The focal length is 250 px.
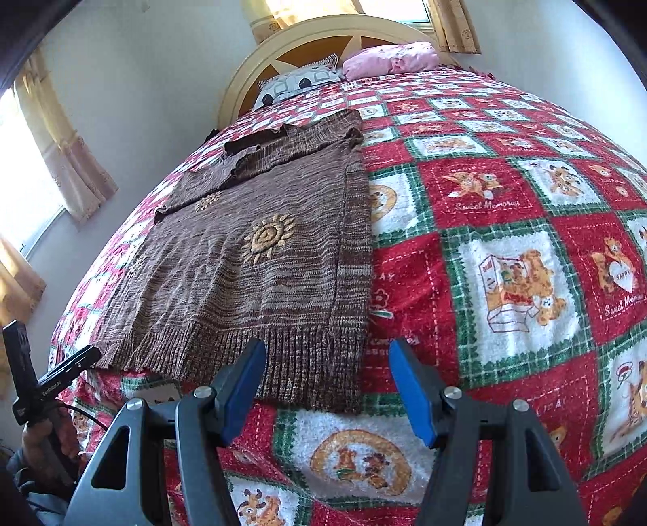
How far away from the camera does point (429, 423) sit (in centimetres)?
6.2

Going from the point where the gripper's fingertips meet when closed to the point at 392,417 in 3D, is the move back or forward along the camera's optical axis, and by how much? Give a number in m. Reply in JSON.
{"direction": "back", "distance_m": 0.028}

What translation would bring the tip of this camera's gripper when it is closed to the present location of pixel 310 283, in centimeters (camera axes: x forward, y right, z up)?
(3.0, -1.1, 3.3)

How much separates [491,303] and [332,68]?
1.666m

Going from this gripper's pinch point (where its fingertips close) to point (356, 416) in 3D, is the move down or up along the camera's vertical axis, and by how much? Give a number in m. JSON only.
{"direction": "down", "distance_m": 0.030}

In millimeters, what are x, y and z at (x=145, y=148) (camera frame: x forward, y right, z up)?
(1385, -1445, 1041)

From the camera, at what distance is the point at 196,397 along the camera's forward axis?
0.068 m

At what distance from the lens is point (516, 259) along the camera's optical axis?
0.387ft

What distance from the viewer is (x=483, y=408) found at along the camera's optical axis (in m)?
0.064

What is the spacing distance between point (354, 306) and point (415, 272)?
42mm

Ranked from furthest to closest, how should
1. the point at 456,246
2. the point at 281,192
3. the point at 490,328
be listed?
1. the point at 281,192
2. the point at 456,246
3. the point at 490,328

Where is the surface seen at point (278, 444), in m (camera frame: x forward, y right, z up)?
(0.110, -0.026, -0.088)

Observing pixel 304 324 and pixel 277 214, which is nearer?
pixel 304 324

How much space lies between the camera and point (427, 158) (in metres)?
0.202

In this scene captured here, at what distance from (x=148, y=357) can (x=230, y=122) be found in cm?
208.0

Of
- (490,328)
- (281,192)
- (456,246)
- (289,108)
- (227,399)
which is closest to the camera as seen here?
(227,399)

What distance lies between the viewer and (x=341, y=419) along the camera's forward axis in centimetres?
10.8

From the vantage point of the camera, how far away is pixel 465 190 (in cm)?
16.0

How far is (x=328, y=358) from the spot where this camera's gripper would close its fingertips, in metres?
0.007

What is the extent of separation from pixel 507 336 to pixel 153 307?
29.7 centimetres

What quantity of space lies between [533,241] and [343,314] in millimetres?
132

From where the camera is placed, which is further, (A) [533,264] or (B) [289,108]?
(B) [289,108]

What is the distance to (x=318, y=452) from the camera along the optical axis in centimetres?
10.4

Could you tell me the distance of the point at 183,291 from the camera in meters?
0.206

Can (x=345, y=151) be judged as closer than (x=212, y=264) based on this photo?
No

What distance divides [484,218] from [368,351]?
11.8 cm

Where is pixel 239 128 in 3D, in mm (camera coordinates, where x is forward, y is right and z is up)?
(973, -411, 712)
